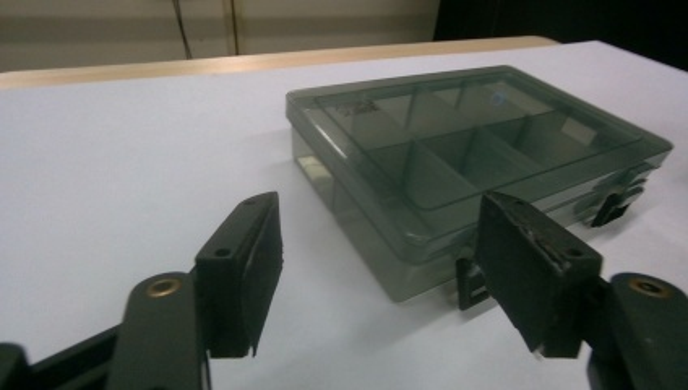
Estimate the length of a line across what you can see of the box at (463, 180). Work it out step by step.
Actual size ~ 20.0 cm
Edge pixels: (324, 198), (663, 156)
Size in pixels = sqrt((663 - 324)**2 + (198 - 156)**2) = 342 px
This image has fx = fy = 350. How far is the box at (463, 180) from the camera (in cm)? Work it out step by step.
Depth = focal length * actual size / size in pixels = 350 * 20.0 / 342 = 20.5 cm
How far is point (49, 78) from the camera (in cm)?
34.3
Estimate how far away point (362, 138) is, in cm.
18.6
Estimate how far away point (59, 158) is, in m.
0.217
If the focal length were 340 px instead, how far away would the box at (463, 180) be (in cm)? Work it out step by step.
Depth = focal length * actual size / size in pixels = 340 * 20.0 / 342 = 19.9 cm
